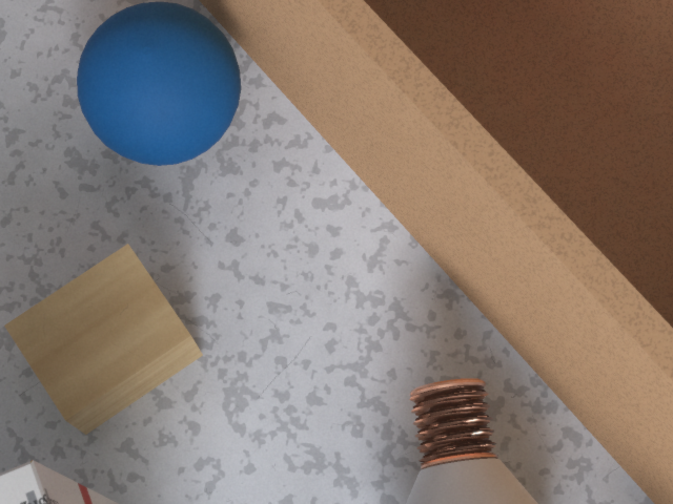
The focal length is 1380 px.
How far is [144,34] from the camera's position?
0.456 metres

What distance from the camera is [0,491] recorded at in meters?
0.349

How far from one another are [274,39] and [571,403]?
0.519 feet

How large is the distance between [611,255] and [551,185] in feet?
0.108

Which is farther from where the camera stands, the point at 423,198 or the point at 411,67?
the point at 423,198

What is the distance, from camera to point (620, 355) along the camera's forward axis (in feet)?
1.243

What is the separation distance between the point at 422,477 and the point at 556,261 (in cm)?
10.0

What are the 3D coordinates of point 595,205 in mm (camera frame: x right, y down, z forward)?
(92, -17, 491)

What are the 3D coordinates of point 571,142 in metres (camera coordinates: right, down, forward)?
(0.085, -0.040, 0.498)

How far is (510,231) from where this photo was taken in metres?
0.386

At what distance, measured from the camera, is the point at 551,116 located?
50.1 centimetres

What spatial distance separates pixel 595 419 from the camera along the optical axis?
45.3cm

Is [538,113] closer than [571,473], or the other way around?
[571,473]

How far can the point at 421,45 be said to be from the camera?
509 millimetres

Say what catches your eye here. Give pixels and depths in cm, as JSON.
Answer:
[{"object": "block", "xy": [103, 340], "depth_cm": 45.2}, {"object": "ball", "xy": [159, 83], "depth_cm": 45.3}]

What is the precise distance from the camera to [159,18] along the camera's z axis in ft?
1.509

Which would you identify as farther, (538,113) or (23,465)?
(538,113)

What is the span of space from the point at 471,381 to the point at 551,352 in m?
0.027
